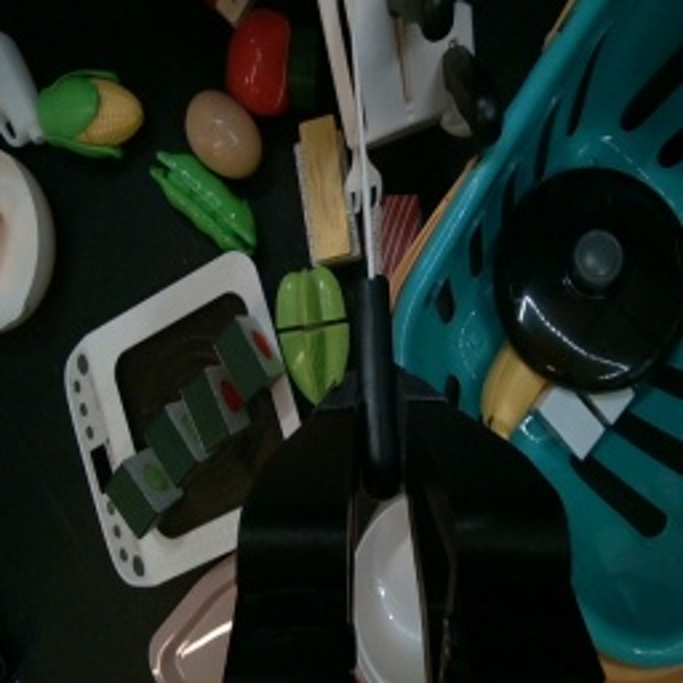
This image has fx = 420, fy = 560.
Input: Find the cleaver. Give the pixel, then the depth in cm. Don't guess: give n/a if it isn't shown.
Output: n/a
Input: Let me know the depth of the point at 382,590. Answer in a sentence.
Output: The distance from the camera to the point at 382,590 is 30.7 centimeters.
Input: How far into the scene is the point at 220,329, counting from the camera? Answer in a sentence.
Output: The estimated depth of the point at 220,329 from the camera is 30.9 centimeters.
